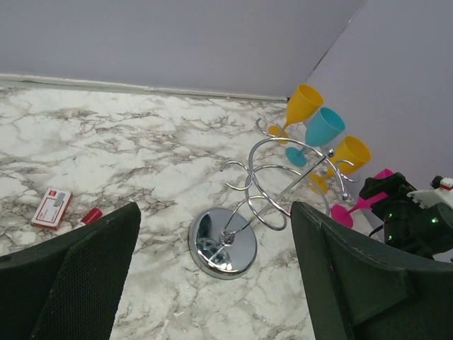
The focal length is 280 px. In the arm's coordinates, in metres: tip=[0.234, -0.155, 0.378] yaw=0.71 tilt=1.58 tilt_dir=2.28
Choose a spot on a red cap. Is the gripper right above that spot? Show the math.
Red cap: pixel (96, 212)
Where the gripper would land: (122, 333)
Offset right in the image ≈ -0.085 m
Offset up in the image ≈ 0.174 m
Image right, in the arm's axes = (cos(yaw), sin(yaw)) = (cos(0.71), sin(0.71)) = (0.758, 0.652)
Image up, in the arm's axes = (-sin(yaw), cos(yaw)) = (-0.652, 0.758)
Move = offset right × image right + offset up × image up = -0.085 × (0.758, 0.652) + 0.174 × (-0.652, 0.758) = (-0.178, 0.076) m
Goal = tip + move = (0.234, -0.155) + (-0.178, 0.076) = (0.056, -0.079) m
Distance to move = √((-0.178)² + 0.076²) = 0.194 m
Lined up (within 0.02 m)? 0.194 ≥ 0.02, so no
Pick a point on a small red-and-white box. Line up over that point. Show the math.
Small red-and-white box: pixel (52, 208)
Where the gripper would land: (122, 333)
Offset right in the image ≈ -0.151 m
Offset up in the image ≈ 0.167 m
Image right, in the arm's axes = (cos(yaw), sin(yaw)) = (cos(0.71), sin(0.71)) = (0.758, 0.652)
Image up, in the arm's axes = (-sin(yaw), cos(yaw)) = (-0.652, 0.758)
Move = offset right × image right + offset up × image up = -0.151 × (0.758, 0.652) + 0.167 × (-0.652, 0.758) = (-0.223, 0.028) m
Goal = tip + move = (0.234, -0.155) + (-0.223, 0.028) = (0.011, -0.127) m
Distance to move = √((-0.223)² + 0.028²) = 0.225 m
Lined up before the move (within 0.02 m)? 0.225 ≥ 0.02, so no
